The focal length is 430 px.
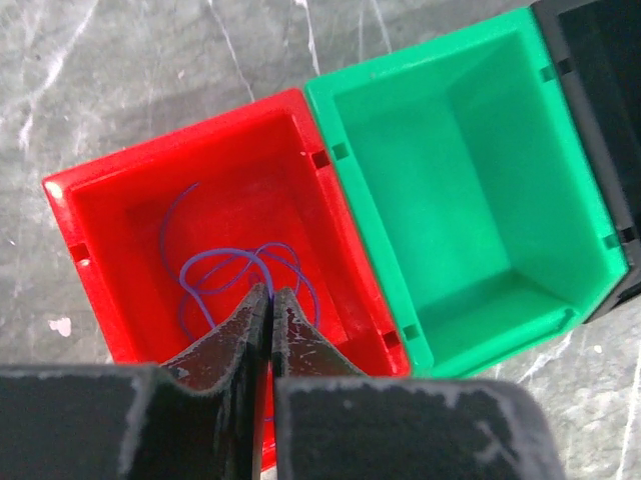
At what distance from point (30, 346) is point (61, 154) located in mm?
115

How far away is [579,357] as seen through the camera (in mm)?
308

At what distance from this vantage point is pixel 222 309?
262mm

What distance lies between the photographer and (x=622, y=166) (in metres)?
0.32

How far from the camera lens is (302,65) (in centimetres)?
27.6

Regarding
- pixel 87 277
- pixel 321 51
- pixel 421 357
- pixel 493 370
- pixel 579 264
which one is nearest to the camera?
pixel 87 277

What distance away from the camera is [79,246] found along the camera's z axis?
0.17 metres

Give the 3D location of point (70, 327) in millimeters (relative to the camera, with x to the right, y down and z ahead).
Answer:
(-149, 52, 246)

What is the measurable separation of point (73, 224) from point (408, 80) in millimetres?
173

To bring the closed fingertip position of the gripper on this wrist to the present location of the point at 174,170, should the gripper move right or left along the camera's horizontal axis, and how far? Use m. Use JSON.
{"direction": "left", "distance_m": 0.056}

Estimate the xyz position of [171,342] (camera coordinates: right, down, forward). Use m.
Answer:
(-0.085, 0.058, 0.240)

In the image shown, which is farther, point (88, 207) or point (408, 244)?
point (408, 244)

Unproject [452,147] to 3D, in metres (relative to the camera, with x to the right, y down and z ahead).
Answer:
(0.086, -0.061, 0.292)

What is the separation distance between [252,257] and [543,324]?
17.3 cm

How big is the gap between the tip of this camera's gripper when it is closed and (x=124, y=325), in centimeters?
7.7

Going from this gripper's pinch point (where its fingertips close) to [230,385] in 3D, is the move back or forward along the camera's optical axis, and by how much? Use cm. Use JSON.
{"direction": "back", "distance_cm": 8.5}

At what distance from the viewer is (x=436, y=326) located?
0.28 m

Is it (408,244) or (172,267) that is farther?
(408,244)

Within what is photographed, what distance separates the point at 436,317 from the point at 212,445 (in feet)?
0.81

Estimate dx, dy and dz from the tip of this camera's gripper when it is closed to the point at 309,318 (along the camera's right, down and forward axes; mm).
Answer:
(9, 31, 124)

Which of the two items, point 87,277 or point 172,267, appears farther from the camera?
point 172,267

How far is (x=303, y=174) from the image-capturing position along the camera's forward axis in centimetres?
21.6

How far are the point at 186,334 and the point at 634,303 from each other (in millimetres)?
308

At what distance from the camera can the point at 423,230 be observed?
287mm

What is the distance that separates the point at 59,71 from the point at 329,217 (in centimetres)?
19.0

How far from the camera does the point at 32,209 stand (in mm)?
243

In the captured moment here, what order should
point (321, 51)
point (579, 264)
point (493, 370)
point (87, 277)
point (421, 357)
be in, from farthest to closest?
point (493, 370) > point (321, 51) > point (579, 264) > point (421, 357) > point (87, 277)
